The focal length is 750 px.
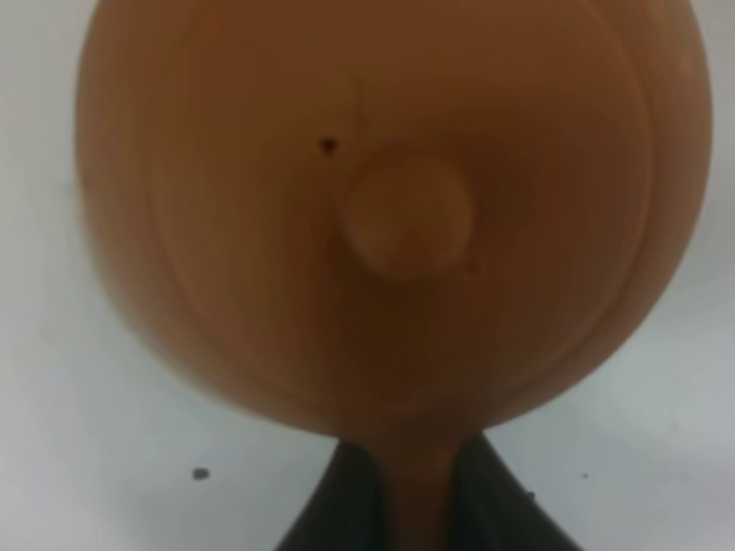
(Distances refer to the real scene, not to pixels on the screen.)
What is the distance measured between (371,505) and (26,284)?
106mm

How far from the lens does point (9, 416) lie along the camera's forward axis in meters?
0.18

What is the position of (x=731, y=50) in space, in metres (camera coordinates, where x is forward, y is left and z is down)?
(0.166, -0.080, -0.050)

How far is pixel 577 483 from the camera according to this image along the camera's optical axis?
0.672 feet

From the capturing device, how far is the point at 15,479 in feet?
0.60

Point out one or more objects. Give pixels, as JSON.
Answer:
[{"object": "lid knob", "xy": [407, 218]}]

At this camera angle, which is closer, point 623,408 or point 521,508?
point 521,508

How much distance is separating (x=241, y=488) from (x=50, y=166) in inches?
3.56

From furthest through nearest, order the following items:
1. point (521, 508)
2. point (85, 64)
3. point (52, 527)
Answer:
1. point (52, 527)
2. point (85, 64)
3. point (521, 508)

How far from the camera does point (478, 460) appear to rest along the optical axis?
103mm

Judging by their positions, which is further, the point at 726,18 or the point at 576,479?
the point at 576,479

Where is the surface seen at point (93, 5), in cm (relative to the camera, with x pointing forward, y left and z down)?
(14.6, 5.3, -5.2)

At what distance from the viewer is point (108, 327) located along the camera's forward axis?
0.17 m

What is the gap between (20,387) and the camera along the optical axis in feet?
0.57

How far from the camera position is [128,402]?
0.18m

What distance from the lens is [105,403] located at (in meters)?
0.18

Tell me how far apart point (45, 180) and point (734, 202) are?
155mm

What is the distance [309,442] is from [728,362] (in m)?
0.11
